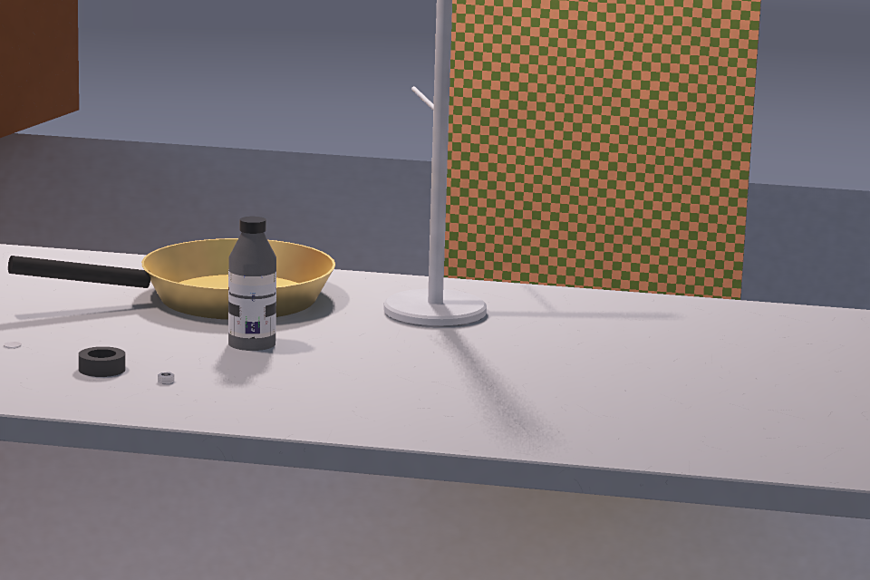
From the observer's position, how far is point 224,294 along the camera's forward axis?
2736 mm

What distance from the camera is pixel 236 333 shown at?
8.687 ft

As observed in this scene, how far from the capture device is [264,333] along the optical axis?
2648 millimetres

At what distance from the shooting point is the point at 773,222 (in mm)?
6590

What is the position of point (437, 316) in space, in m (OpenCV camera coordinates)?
(0.003, 0.032, 2.756)

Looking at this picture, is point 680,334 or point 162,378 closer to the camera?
point 162,378

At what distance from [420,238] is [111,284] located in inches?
139.07

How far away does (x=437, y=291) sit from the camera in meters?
2.801

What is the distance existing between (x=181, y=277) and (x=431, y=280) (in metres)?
0.336

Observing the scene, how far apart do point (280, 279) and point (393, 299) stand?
18.4 centimetres

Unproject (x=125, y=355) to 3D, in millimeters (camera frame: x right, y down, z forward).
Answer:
(-346, 73, 2562)

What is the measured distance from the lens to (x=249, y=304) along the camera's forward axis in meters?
2.633

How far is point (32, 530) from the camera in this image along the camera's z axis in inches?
164.78

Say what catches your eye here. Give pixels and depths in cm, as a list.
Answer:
- pan [198,271]: 292.9 cm

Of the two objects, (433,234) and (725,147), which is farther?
(725,147)

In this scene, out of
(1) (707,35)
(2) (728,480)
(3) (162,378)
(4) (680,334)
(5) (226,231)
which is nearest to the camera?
(2) (728,480)

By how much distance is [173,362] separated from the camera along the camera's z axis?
2596 mm

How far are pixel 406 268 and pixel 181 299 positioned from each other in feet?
10.614
